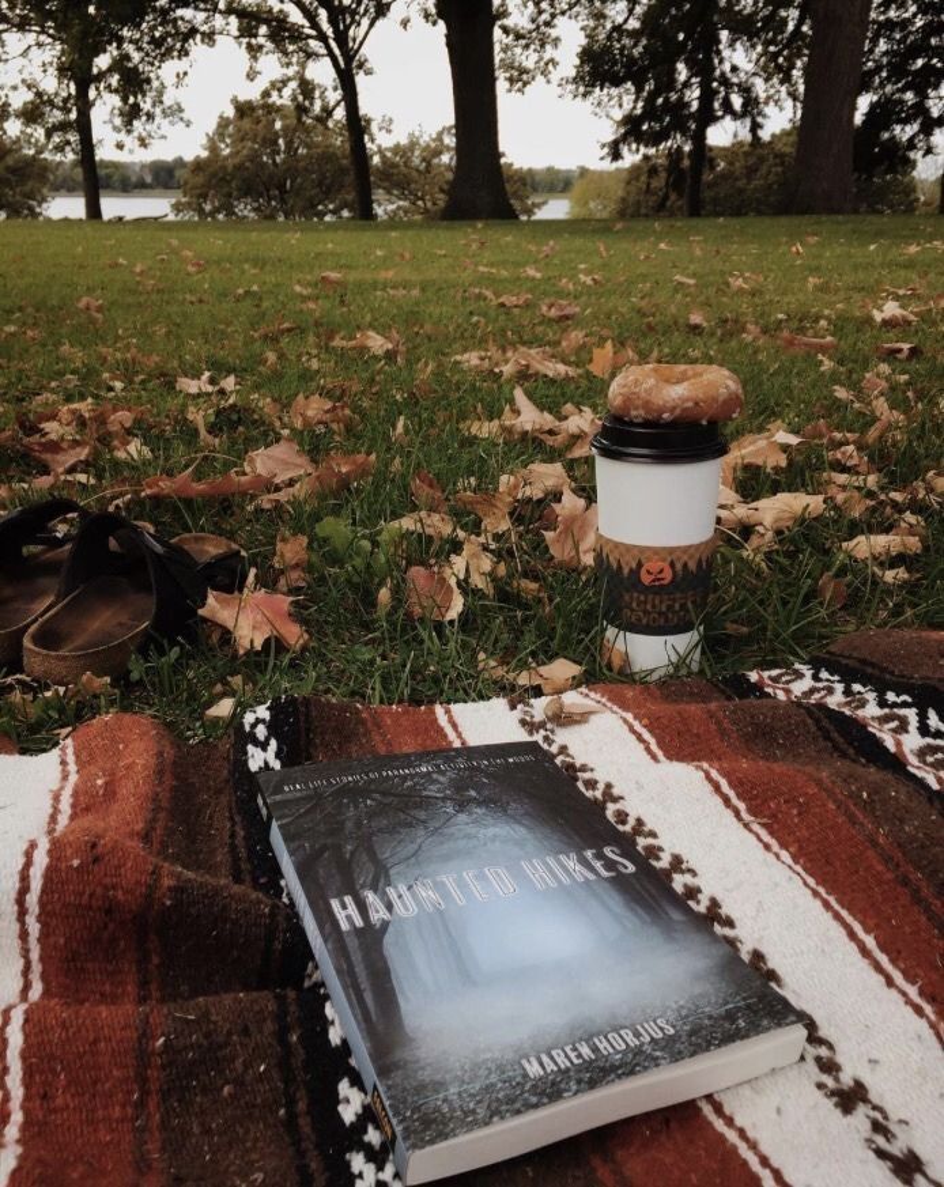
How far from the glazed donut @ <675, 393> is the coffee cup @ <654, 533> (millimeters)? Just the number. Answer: 91
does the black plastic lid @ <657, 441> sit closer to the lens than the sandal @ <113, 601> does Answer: yep
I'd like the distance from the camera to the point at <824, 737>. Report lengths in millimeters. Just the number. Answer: 845
